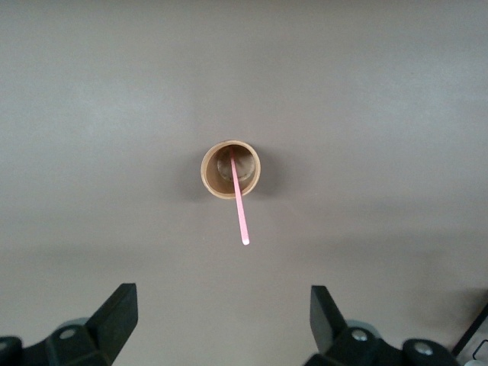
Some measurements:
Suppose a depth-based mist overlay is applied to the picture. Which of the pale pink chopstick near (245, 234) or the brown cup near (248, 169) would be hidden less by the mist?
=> The pale pink chopstick
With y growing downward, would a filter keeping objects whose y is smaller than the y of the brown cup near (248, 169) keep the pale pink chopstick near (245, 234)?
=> No
